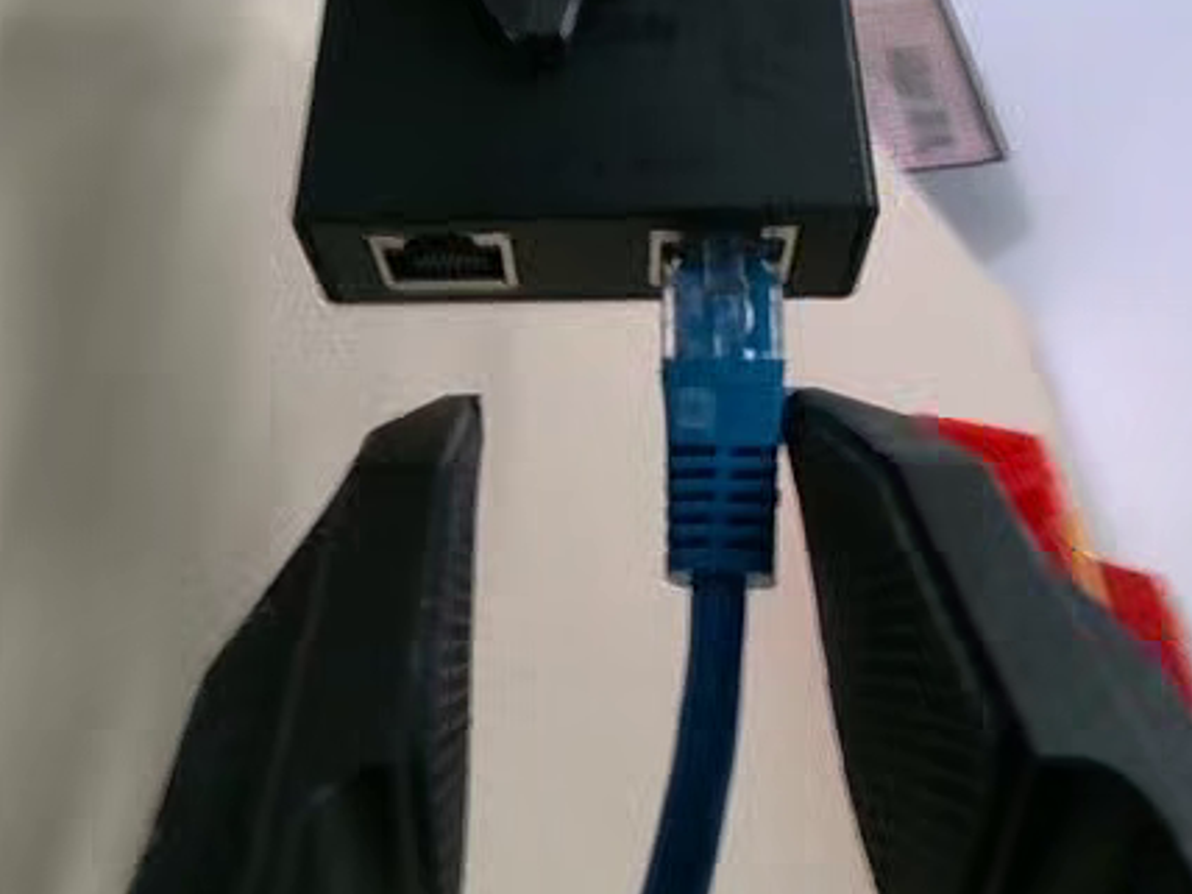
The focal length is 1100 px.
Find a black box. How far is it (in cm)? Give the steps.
Position in the image: (472, 174)
Edge pixels: (314, 90), (860, 83)
Size in the image = √((860 − 314)² + (90 − 83)²) = 546 px
Actual size ≈ 5.8 cm
Depth = focal length × actual size ÷ size in the image = 1100 × 5.8 ÷ 546 = 11.7 cm
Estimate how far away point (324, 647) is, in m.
0.065
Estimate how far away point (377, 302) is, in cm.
12.6
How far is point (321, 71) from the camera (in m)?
0.120
